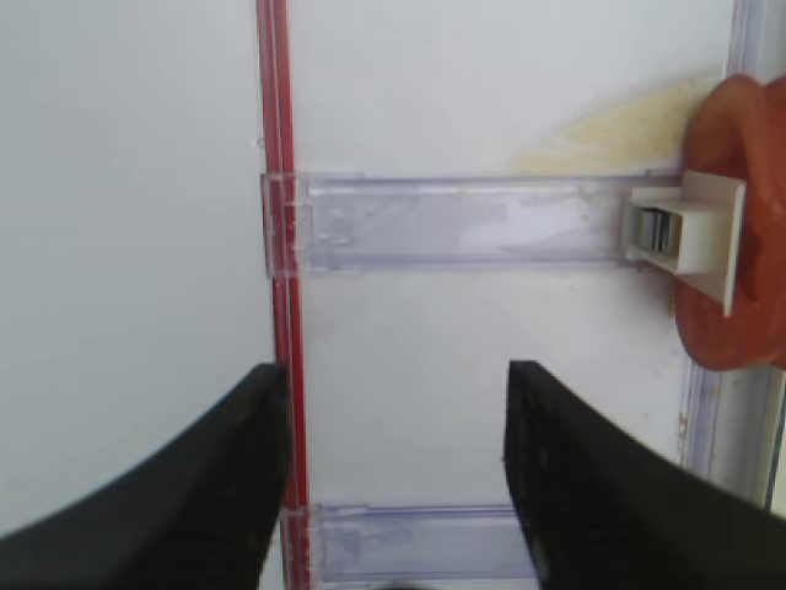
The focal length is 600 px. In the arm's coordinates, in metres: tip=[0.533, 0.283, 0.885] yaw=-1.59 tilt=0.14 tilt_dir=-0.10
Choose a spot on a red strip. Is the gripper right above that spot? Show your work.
Red strip: pixel (290, 316)
Where the gripper would land: (391, 268)
Error right in the picture ≈ -0.040 m
Error up in the picture ≈ -0.019 m
Picture right, in the arm's axes = (cos(yaw), sin(yaw)) = (cos(-1.59), sin(-1.59)) = (-0.019, -1.000)
Picture up, in the arm's axes = (-sin(yaw), cos(yaw)) = (1.000, -0.019)
Move = error right × picture right + error up × picture up = -0.040 × (-0.019, -1.000) + (-0.019) × (1.000, -0.019) = (-0.018, 0.040) m
New position = tip + move = (0.533, 0.283) + (-0.018, 0.040) = (0.515, 0.323) m
Length of the move = √((-0.018)² + 0.040²) = 0.044 m
Lined up (within 0.02 m)? 0.044 ≥ 0.02, so no
